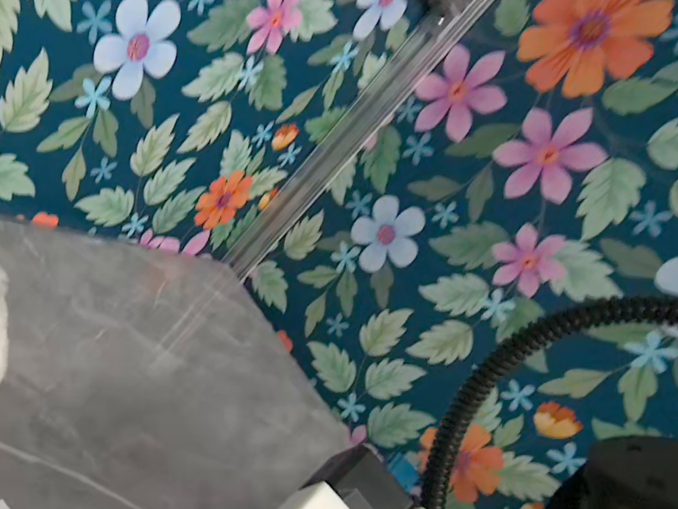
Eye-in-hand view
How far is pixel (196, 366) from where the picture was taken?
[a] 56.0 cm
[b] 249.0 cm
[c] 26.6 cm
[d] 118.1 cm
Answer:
[a]
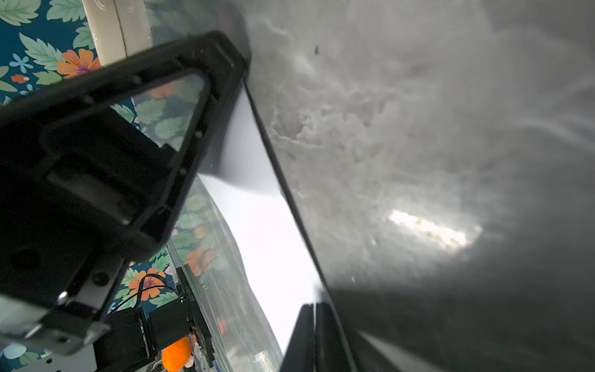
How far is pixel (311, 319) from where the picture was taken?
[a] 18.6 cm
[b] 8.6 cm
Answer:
[b]
